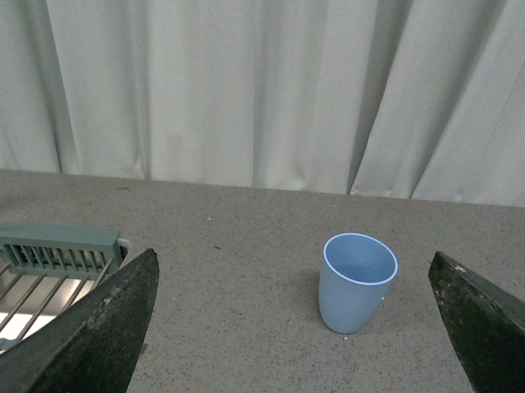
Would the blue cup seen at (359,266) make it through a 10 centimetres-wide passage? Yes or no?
yes
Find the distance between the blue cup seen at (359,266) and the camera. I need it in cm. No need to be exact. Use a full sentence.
From the lens, the blue cup seen at (359,266) is about 40 centimetres away.
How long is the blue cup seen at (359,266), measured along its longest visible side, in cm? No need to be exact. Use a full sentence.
The true length of the blue cup seen at (359,266), not its pixel size, is 12 centimetres.
